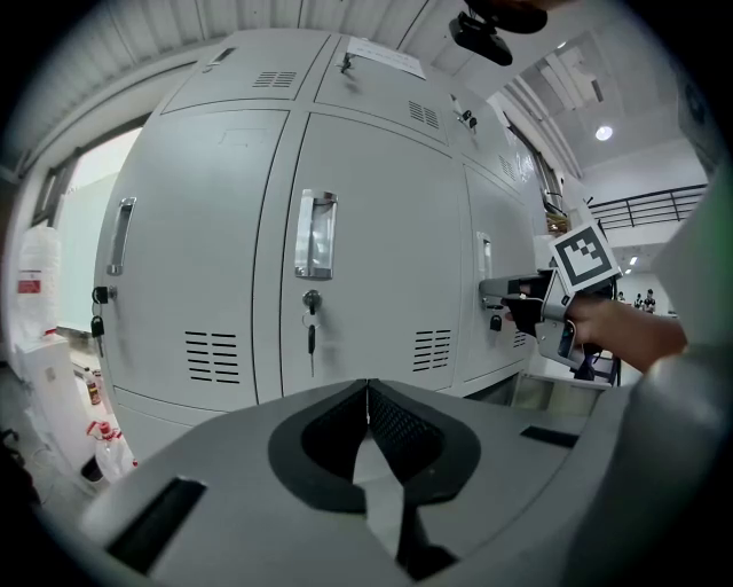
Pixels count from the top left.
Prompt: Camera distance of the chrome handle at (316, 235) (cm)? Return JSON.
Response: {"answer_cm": 19.0}

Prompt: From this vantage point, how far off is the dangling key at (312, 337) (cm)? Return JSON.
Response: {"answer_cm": 15.7}

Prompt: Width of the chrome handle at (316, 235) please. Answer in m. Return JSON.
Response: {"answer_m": 0.042}

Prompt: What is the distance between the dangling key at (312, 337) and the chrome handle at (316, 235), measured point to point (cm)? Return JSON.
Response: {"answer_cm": 11.4}

